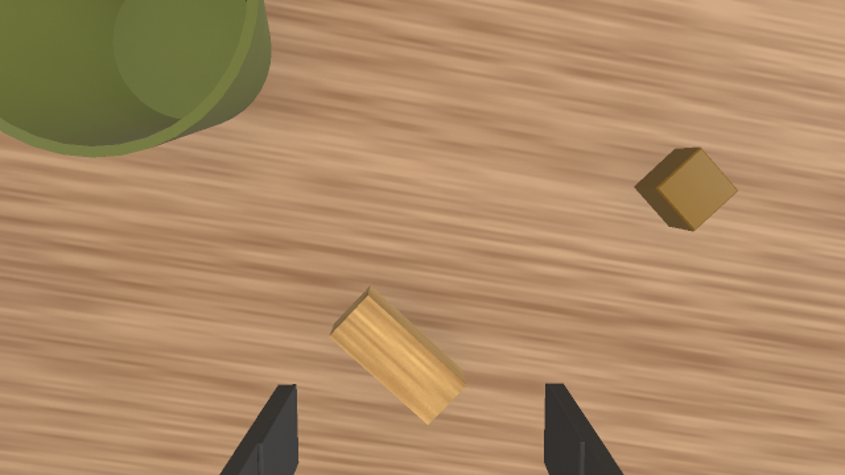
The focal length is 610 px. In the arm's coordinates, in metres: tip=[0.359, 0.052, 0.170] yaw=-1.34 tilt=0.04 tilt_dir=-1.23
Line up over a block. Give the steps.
Block: at (398, 355)
Spot straight below the gripper: (409, 304)
Offset right in the picture ≈ -0.005 m
Offset up in the picture ≈ -0.016 m
Picture right, in the arm's axes = (cos(yaw), sin(yaw)) = (cos(-1.34), sin(-1.34)) = (0.229, -0.973)
Picture up, in the arm's axes = (-sin(yaw), cos(yaw)) = (0.973, 0.229)
Move = offset right × picture right + offset up × picture up = -0.005 × (0.229, -0.973) + (-0.016) × (0.973, 0.229) = (-0.017, 0.001) m
Target = tip + move = (0.359, 0.052) + (-0.017, 0.001) = (0.342, 0.053) m
Distance to move = √((-0.017)² + 0.001²) = 0.017 m
Already lined up (within 0.02 m)? 0.017 < 0.02, so yes
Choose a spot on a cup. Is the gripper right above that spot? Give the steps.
Cup: at (127, 70)
Spot straight below the gripper: (409, 304)
Offset right in the picture ≈ -0.110 m
Offset up in the picture ≈ 0.096 m
Picture right, in the arm's axes = (cos(yaw), sin(yaw)) = (cos(-1.34), sin(-1.34)) = (0.229, -0.973)
Picture up, in the arm's axes = (-sin(yaw), cos(yaw)) = (0.973, 0.229)
Move = offset right × picture right + offset up × picture up = -0.110 × (0.229, -0.973) + 0.096 × (0.973, 0.229) = (0.068, 0.129) m
Target = tip + move = (0.359, 0.052) + (0.068, 0.129) = (0.427, 0.181) m
Distance to move = √(0.068² + 0.129²) = 0.146 m
Lined up (within 0.02 m)? 0.146 ≥ 0.02, so no
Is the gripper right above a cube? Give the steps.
Cube: at (685, 188)
Spot straight below the gripper: (409, 304)
Offset right in the picture ≈ 0.107 m
Offset up in the picture ≈ 0.049 m
Picture right, in the arm's axes = (cos(yaw), sin(yaw)) = (cos(-1.34), sin(-1.34)) = (0.229, -0.973)
Picture up, in the arm's axes = (-sin(yaw), cos(yaw)) = (0.973, 0.229)
Move = offset right × picture right + offset up × picture up = 0.107 × (0.229, -0.973) + 0.049 × (0.973, 0.229) = (0.072, -0.093) m
Target = tip + move = (0.359, 0.052) + (0.072, -0.093) = (0.431, -0.041) m
Distance to move = √(0.072² + (-0.093)²) = 0.118 m
Lined up (within 0.02 m)? 0.118 ≥ 0.02, so no
